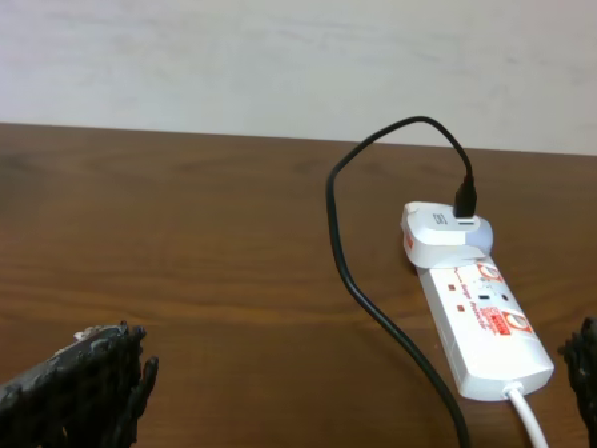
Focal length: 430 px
the white adapter at (437,230) lateral side: right
fingertip plane to the white adapter at (437,230): 23 cm
